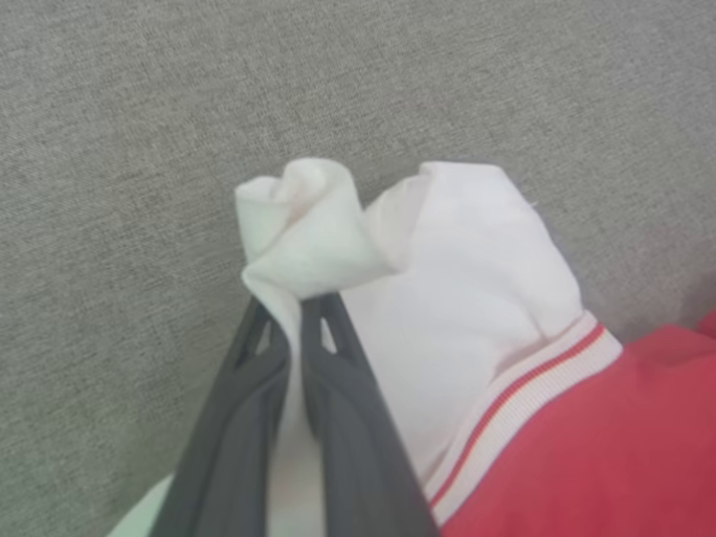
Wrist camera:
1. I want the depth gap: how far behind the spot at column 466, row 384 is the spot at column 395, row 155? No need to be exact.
30 mm.
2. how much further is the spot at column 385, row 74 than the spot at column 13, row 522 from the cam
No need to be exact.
55 mm.
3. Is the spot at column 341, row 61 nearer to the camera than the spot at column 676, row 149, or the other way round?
The spot at column 341, row 61.
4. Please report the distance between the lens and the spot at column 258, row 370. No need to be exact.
79 mm.
